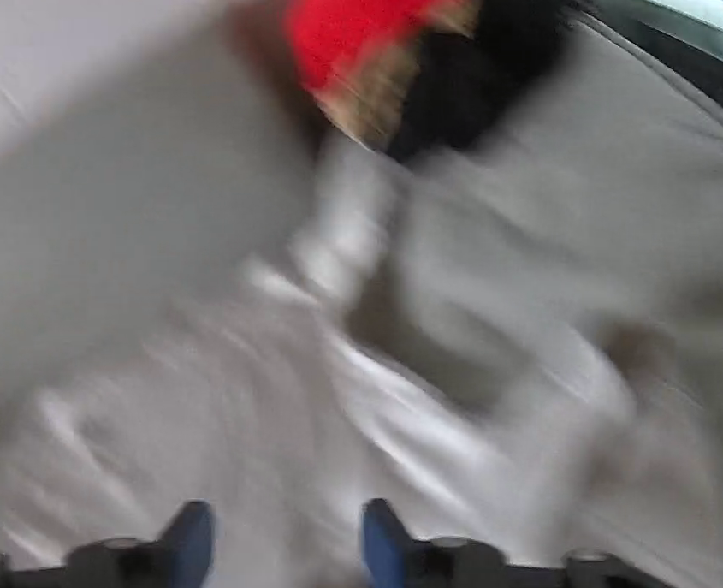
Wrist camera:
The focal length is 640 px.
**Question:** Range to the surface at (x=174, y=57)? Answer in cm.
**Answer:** Estimated at 56.2 centimetres.

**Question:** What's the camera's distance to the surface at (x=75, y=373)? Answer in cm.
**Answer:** The surface at (x=75, y=373) sits about 63.0 centimetres away.

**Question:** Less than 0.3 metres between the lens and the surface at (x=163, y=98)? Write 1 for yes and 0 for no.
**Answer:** 0

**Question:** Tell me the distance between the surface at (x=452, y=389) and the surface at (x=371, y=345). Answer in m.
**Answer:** It comes to 0.070 metres.

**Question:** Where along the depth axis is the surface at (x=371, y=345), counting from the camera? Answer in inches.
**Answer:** It's 15.5 inches away.

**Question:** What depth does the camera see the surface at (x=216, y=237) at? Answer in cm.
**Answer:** 60.0 centimetres, roughly.

